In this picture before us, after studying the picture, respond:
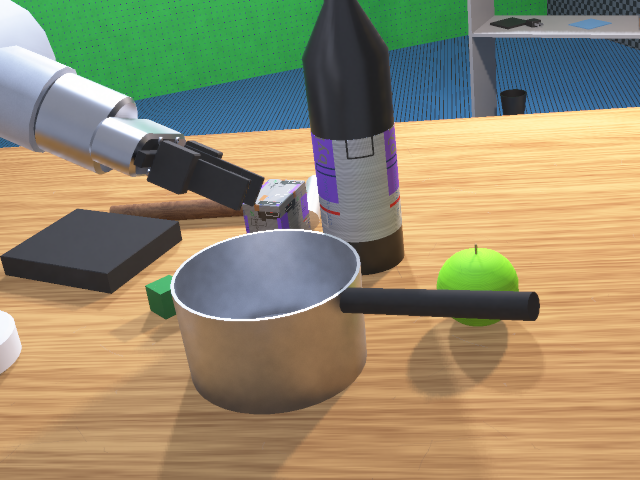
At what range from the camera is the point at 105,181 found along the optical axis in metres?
1.331

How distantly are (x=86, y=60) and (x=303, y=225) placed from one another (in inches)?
138.93

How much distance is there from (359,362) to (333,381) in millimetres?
38

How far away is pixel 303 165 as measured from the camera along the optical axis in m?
1.301

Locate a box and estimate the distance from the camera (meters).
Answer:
[92,250], 1.059 meters

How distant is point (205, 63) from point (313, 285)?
12.139 ft

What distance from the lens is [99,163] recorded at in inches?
24.13

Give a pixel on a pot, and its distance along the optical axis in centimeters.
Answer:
[304,339], 75.6 centimeters

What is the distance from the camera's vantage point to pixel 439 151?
129.1cm

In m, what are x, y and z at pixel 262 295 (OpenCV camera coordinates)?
(-0.058, 0.056, 0.916)

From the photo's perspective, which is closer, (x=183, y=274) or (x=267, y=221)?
(x=183, y=274)

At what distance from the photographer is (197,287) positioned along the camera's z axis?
866mm

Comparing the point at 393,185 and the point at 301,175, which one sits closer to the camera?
the point at 393,185

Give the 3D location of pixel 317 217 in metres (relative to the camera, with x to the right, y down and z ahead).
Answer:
(-0.003, -0.027, 1.097)

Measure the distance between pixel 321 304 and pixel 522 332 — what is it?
0.216 m

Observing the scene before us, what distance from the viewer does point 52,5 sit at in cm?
412.8

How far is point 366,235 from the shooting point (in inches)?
38.06

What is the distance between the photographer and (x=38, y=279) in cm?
106.0

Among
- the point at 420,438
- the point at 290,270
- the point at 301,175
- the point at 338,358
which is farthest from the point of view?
the point at 301,175
